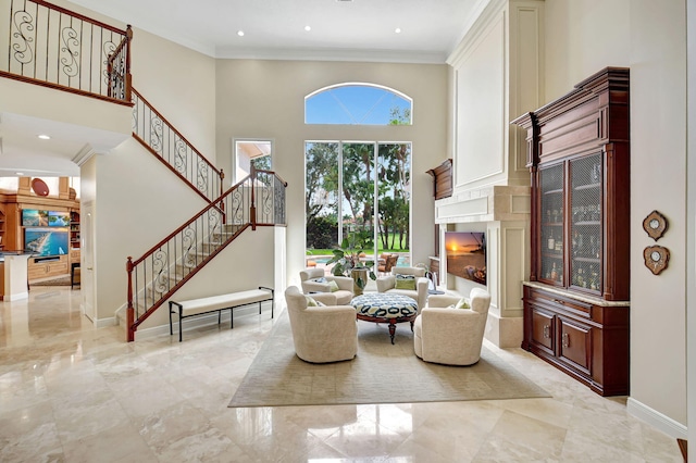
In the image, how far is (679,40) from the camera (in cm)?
263

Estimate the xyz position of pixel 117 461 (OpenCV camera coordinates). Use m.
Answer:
(-1.66, 1.66, 2.37)

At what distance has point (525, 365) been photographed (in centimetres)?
408

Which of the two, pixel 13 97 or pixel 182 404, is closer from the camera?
pixel 182 404

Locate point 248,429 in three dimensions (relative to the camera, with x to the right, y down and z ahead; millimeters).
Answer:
(-832, 1659, 2750)

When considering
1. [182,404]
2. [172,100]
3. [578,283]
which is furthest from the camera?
[172,100]

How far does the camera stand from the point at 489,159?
210 inches

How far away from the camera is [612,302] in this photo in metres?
3.31

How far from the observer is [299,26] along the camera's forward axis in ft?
24.2

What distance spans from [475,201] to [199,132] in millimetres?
6662

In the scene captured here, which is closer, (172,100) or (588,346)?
(588,346)

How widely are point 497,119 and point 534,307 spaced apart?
9.46 feet

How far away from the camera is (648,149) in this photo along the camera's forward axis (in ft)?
9.40

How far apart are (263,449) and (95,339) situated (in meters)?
4.15

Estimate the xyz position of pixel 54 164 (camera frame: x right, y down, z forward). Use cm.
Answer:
(-622, -142, 698)

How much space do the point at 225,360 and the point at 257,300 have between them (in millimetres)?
1715

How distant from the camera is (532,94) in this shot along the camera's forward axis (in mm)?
4867

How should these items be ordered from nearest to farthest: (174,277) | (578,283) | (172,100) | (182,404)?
(182,404)
(578,283)
(174,277)
(172,100)

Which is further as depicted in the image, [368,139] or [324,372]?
[368,139]

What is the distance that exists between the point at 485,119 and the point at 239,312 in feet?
18.3

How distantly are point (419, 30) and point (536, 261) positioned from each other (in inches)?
233

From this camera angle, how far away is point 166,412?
9.92 ft

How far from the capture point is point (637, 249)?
2949 mm
